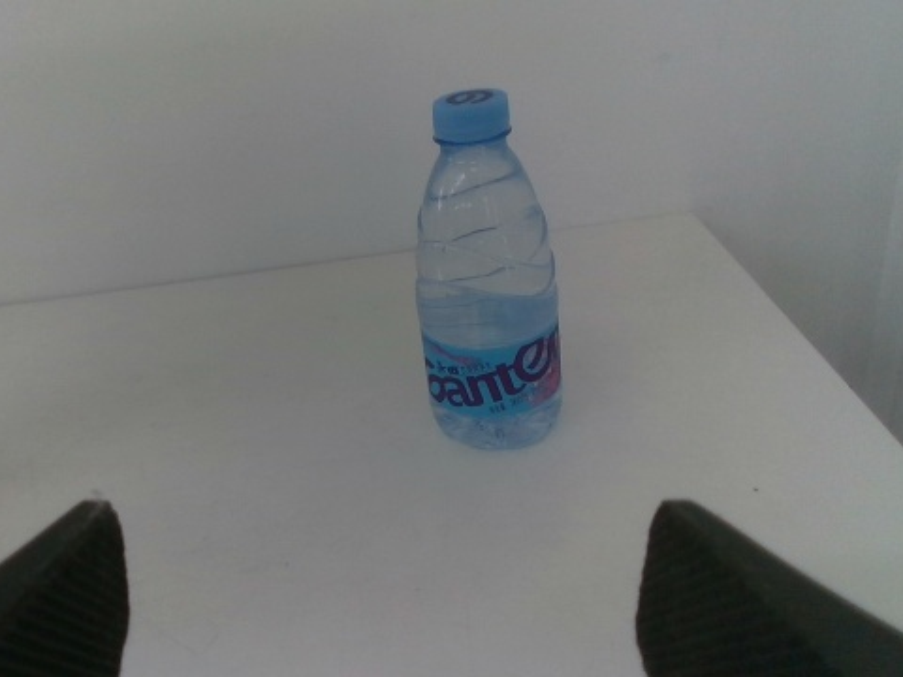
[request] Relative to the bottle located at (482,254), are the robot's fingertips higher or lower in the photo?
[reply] Lower
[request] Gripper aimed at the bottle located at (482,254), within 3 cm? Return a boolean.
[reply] False
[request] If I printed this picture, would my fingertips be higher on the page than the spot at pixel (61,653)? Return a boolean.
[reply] True
